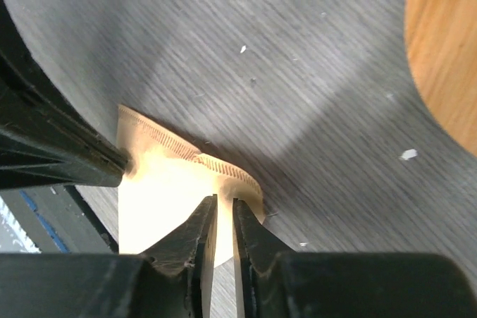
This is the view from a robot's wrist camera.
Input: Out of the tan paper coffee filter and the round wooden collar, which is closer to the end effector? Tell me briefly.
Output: It's the tan paper coffee filter.
